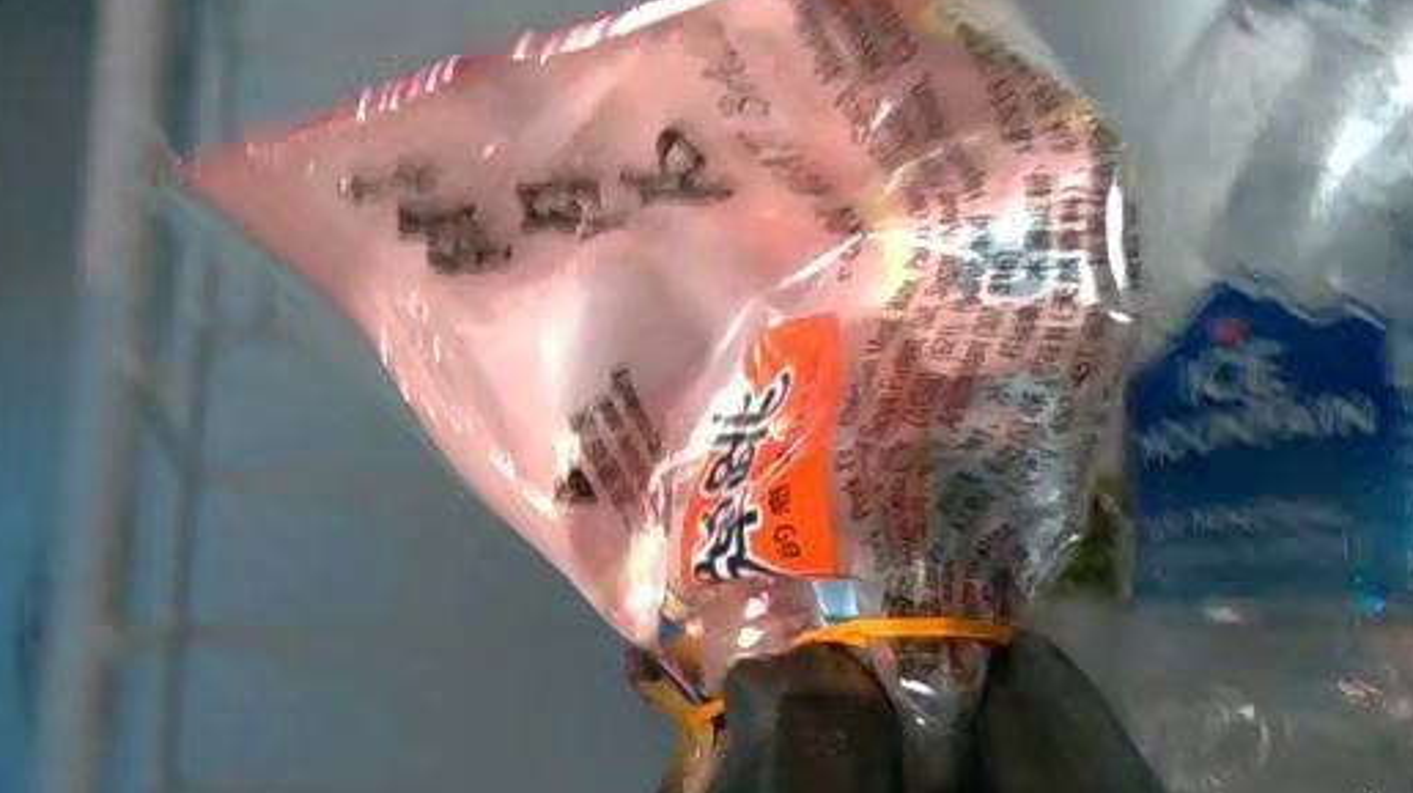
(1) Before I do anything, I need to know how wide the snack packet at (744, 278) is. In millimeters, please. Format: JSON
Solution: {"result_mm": 70}
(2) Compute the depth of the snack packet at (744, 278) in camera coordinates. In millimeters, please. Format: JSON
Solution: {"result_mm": 108}
